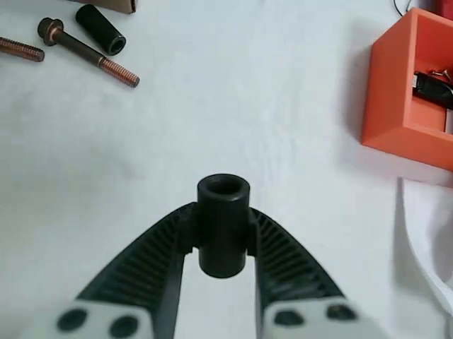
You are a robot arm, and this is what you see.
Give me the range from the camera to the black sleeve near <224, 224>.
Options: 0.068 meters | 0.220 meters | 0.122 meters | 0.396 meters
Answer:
0.122 meters
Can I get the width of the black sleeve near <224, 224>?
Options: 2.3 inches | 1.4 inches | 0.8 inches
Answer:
0.8 inches
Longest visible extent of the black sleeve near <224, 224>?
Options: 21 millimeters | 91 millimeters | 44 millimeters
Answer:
44 millimeters
